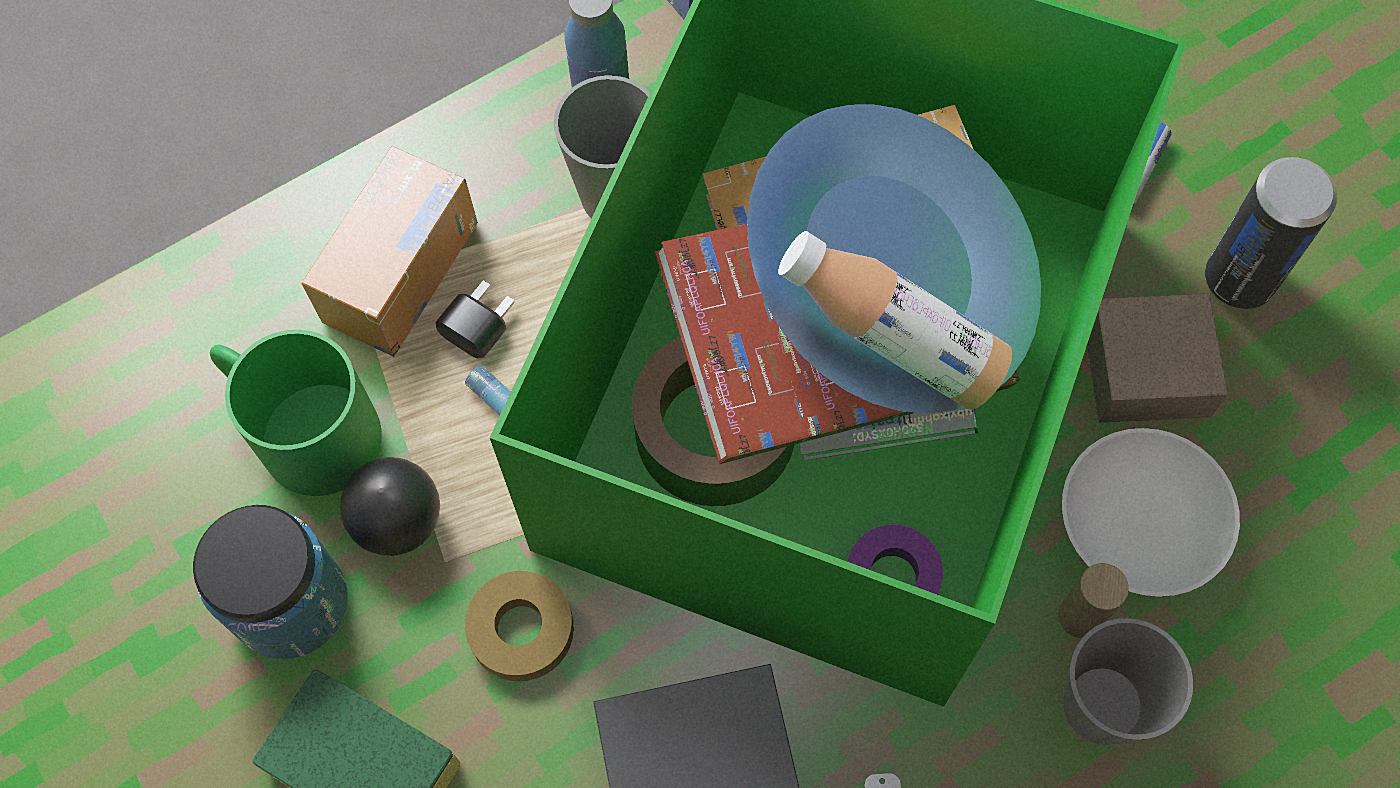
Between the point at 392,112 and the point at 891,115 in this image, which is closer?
the point at 891,115

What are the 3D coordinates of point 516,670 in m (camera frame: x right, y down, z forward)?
(-0.121, 0.183, 1.094)

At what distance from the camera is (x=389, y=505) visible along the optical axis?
3.574 ft

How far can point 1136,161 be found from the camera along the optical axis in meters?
1.043

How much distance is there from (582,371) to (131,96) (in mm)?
1397

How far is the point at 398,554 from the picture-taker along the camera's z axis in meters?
1.117

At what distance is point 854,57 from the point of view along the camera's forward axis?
3.874 feet

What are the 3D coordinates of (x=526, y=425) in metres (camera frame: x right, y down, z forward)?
(-0.104, 0.019, 0.997)

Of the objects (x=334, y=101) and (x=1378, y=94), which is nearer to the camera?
(x=1378, y=94)

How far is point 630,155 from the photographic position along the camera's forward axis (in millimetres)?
1016

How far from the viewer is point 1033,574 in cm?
113.5

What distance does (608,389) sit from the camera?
118.7 cm

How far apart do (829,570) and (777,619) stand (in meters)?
0.146

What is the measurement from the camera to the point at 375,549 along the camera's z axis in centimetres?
110.5

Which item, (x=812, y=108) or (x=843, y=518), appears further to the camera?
(x=812, y=108)

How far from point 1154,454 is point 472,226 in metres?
0.520

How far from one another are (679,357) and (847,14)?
262 millimetres

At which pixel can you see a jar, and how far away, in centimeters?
(270, 581), 103.1 centimeters
